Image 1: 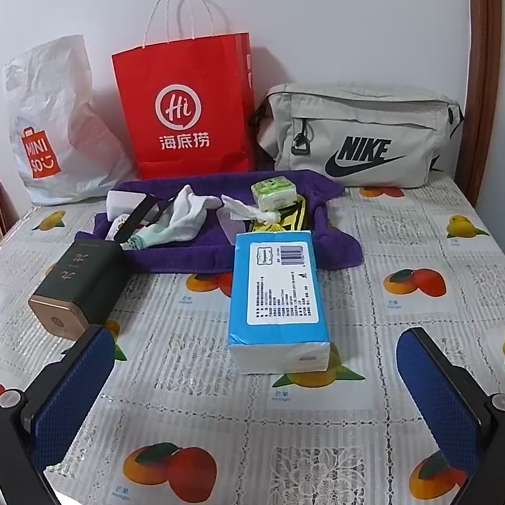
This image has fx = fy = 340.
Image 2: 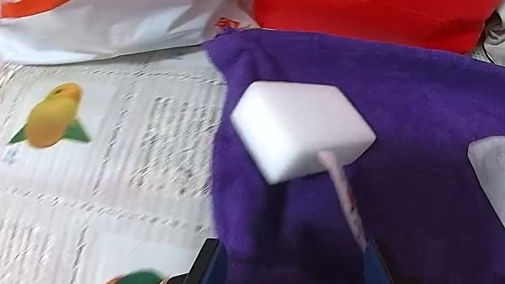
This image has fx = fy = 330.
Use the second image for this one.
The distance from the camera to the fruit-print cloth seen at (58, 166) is 7.9 inches.
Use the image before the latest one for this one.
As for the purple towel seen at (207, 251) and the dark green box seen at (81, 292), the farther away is the purple towel.
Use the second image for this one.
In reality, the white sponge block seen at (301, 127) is 2.2 inches wide.
